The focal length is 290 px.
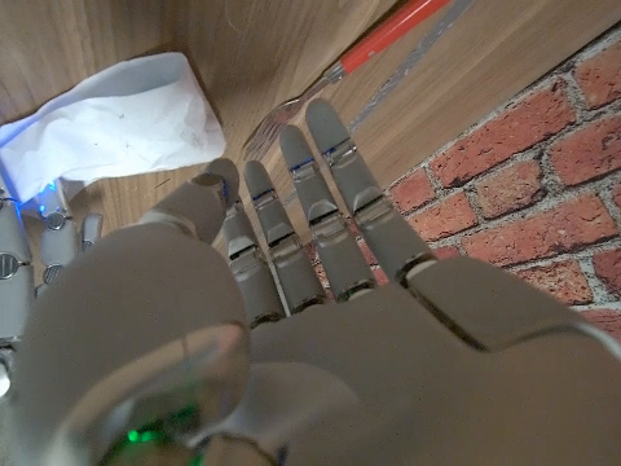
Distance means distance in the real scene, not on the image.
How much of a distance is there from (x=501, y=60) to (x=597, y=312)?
12.69 inches

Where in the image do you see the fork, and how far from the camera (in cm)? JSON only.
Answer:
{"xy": [371, 42], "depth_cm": 20.1}

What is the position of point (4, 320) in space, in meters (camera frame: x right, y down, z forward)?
(-0.162, 0.042, 0.134)

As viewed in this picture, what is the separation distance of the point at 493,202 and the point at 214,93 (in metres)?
0.45

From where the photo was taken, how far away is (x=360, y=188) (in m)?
0.12

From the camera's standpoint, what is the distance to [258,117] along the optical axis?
0.24 m

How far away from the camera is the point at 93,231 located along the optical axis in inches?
8.24

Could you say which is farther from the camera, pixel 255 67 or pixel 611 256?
pixel 611 256

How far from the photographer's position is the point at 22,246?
5.62 inches

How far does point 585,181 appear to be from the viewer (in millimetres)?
394

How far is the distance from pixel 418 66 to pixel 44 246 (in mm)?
316

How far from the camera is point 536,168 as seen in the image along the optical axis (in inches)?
16.82

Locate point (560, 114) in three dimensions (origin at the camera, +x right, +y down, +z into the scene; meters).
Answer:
(0.309, -0.136, 0.399)

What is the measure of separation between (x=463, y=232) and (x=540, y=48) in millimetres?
254

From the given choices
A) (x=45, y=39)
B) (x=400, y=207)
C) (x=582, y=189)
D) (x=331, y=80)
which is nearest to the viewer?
(x=45, y=39)

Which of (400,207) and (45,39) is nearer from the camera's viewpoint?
(45,39)

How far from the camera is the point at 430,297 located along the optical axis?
6.8 cm

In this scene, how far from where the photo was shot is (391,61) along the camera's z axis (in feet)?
0.80
